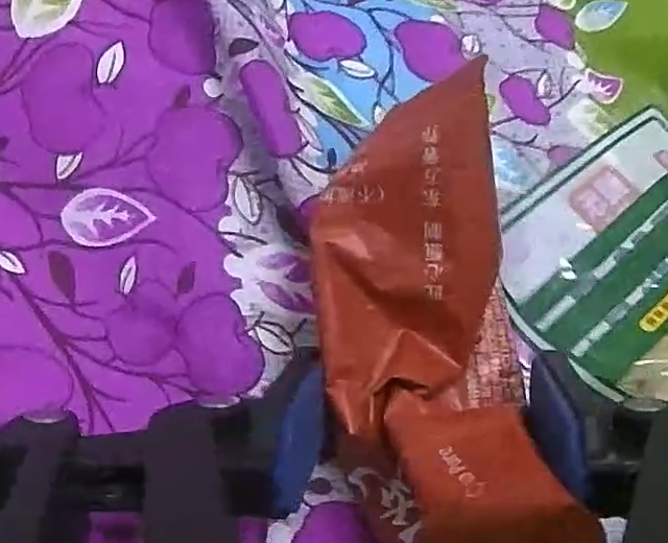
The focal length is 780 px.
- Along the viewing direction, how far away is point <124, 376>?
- 16.5 cm.
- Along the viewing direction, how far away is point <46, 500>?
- 8.1 cm.
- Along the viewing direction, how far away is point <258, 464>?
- 10.1 cm.
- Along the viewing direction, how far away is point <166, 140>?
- 18.4 cm.
